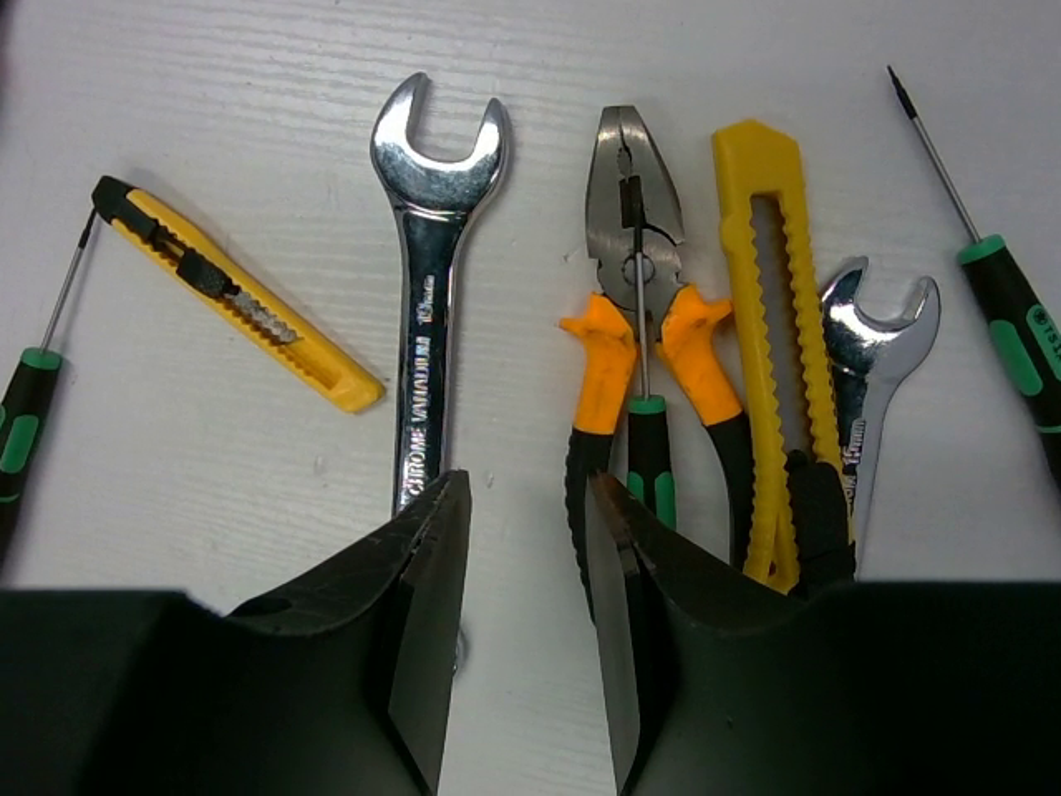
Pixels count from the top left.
[request] Reading the image from right to left, which do you come to first, the thin screwdriver near (644,415) or the small wrench near (871,357)?
[reply] the small wrench
[request] If I nudge the silver wrench near (428,282) closer to the small wrench near (871,357), which way does it travel in the photo, left or right?
[reply] right
[request] Which side edge of the image is the outer screwdriver near (1003,315) not close to, left or right?
[reply] left
[request] From the camera's view, a person staring at the silver wrench near (428,282) hears 'look at the outer screwdriver near (1003,315)'. Which way do they turn, right or left?
[reply] right
[request] Suppose another picture is butted against this photo's right edge. Is the large yellow cutter near (771,332) nearer that shared border than the opposite edge?
[reply] yes
